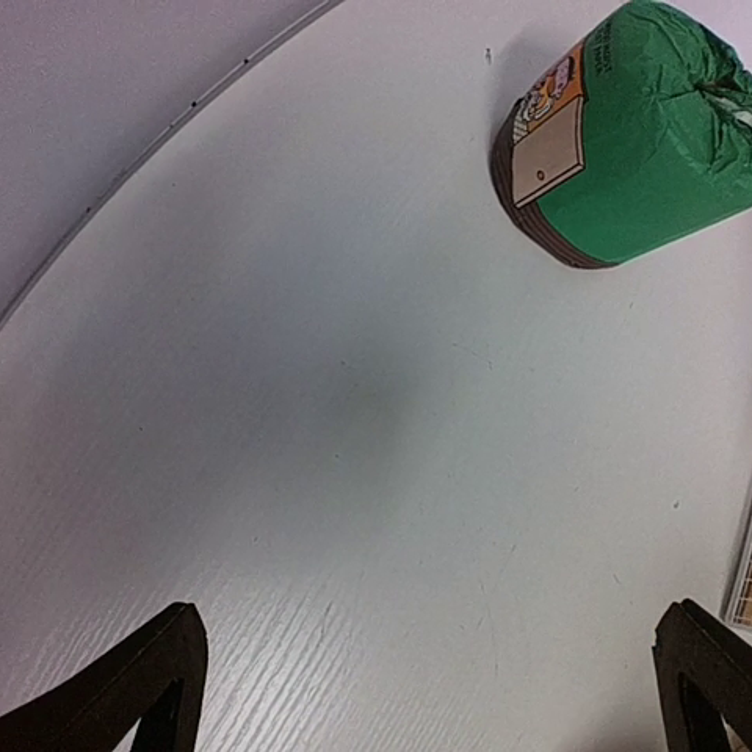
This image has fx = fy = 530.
How far should you strafe to line up with the green roll? 8.5 cm right
in the cam frame, jaws up or down toward the green roll up
